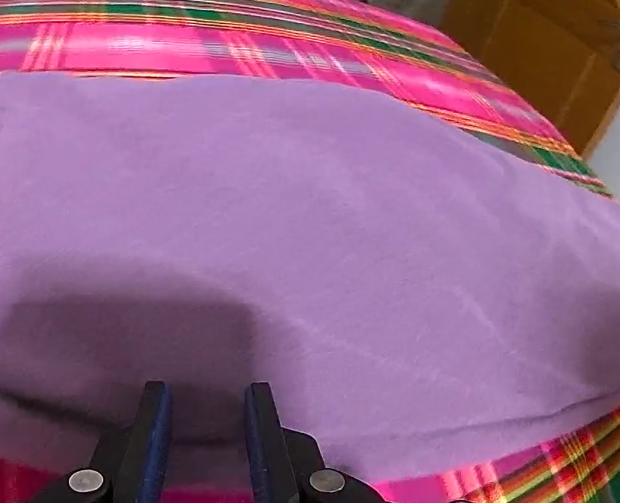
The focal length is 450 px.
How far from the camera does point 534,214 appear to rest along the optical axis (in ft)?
0.850

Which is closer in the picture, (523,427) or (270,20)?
(523,427)

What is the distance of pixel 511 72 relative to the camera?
1.385 metres

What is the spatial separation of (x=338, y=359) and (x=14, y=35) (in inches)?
13.32

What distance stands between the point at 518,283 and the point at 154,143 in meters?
0.186

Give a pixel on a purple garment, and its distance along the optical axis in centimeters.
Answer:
(215,216), 16.7 centimeters

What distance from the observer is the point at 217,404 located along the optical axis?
4.89 inches

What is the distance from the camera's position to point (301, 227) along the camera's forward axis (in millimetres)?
179

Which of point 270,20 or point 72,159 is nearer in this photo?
point 72,159

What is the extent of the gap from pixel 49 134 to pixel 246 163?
0.088 meters

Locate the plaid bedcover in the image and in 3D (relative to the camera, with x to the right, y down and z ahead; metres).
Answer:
(142, 21), at (-0.137, -0.207, 0.339)

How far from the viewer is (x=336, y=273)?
0.170m

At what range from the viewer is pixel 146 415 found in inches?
3.57

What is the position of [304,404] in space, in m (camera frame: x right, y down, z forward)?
(-0.001, 0.047, 0.133)

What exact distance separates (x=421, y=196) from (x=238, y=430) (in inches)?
5.90

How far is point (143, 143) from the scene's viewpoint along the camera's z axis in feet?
0.589

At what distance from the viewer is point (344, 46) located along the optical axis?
435 mm

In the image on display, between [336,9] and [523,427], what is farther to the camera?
[336,9]

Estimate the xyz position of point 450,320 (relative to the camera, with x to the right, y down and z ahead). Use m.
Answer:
(0.059, 0.027, 0.177)
